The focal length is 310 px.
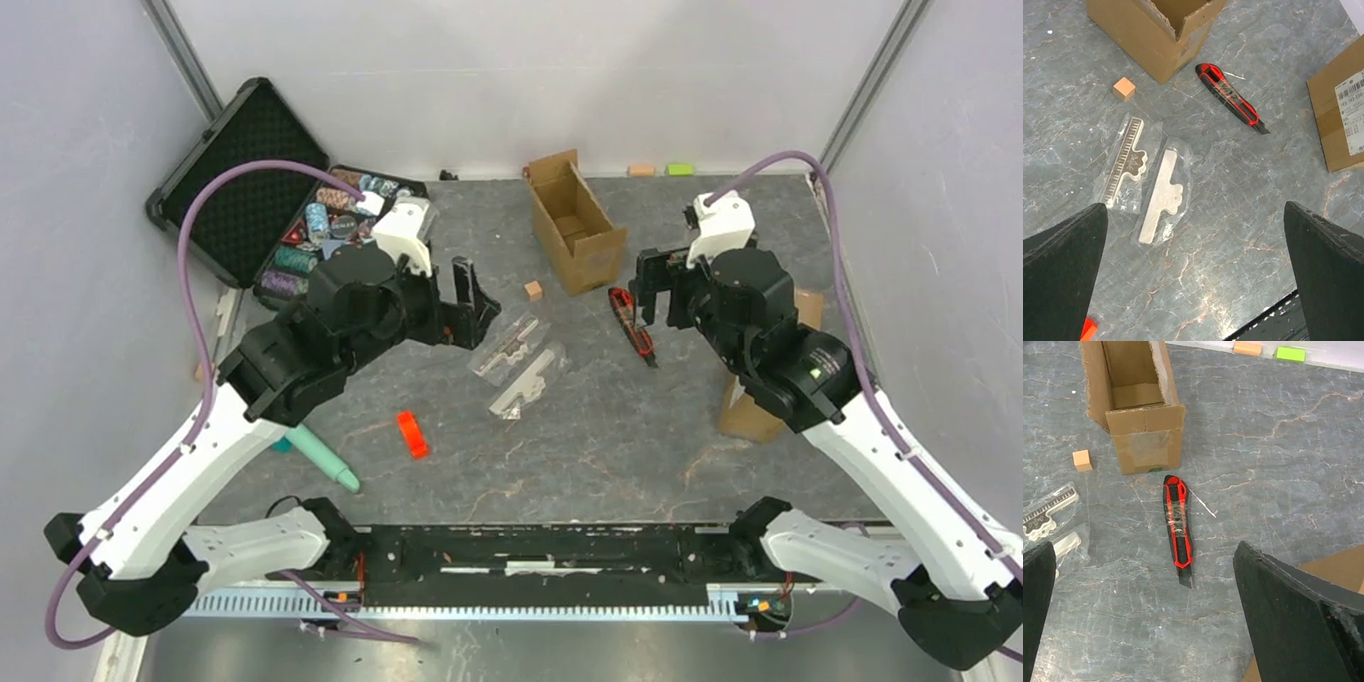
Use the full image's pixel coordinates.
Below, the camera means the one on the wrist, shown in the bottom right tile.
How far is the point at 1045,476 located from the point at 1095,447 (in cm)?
9.5

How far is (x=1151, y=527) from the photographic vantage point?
46.4cm

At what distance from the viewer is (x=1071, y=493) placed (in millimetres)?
461

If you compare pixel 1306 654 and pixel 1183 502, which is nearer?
pixel 1306 654

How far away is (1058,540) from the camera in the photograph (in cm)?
43.8

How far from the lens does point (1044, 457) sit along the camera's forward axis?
48.5cm

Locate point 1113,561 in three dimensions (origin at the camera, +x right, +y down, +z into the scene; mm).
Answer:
(-118, 74, 440)

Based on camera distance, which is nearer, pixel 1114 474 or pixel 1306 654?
pixel 1306 654

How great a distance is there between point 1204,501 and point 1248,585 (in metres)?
0.36

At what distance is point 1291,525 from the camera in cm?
48.9

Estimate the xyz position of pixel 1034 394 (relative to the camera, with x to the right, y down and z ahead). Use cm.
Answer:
(-29.0, -21.5, 52.5)

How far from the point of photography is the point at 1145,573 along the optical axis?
1.445 ft

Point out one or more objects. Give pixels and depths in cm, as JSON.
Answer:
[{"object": "red-and-black utility knife", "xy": [1177, 531], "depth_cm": 44.7}]

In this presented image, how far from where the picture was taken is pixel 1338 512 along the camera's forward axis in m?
0.50

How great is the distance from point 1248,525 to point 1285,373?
0.31 m

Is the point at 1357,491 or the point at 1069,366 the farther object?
the point at 1069,366

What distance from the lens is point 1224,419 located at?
543 mm

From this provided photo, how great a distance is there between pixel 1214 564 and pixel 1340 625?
0.39 m
